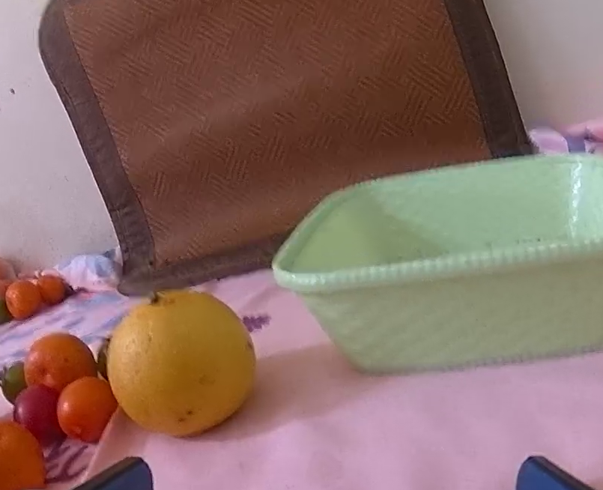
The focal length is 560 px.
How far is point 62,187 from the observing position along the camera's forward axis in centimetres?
53.4

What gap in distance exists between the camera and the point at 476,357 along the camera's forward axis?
0.209m

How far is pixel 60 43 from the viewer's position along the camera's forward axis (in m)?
0.475

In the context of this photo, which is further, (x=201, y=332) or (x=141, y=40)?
(x=141, y=40)

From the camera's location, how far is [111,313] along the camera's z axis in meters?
0.421

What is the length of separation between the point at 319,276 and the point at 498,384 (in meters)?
0.080

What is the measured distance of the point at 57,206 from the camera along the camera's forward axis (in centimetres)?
54.1

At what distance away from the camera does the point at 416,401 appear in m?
0.203

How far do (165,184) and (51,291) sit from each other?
0.151 m

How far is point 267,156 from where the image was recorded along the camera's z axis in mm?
486

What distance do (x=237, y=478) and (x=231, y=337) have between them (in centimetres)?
5.7

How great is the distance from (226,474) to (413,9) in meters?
0.391

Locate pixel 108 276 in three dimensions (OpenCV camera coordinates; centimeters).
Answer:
(-18.2, 2.5, 50.8)

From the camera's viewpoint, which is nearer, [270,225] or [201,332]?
[201,332]

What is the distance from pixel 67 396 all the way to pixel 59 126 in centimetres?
36.4

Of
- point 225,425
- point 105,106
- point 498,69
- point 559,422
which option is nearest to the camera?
point 559,422

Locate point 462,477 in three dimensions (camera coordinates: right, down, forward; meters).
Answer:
(0.050, 0.072, 0.158)

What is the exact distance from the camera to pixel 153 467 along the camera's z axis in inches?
8.03

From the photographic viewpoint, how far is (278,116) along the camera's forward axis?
47.5cm

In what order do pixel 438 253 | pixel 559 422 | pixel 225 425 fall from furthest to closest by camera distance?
pixel 438 253 → pixel 225 425 → pixel 559 422

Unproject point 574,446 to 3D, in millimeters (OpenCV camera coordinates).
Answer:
(88, 62, 155)

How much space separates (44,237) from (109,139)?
0.137 metres

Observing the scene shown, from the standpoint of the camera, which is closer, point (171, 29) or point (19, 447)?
point (19, 447)
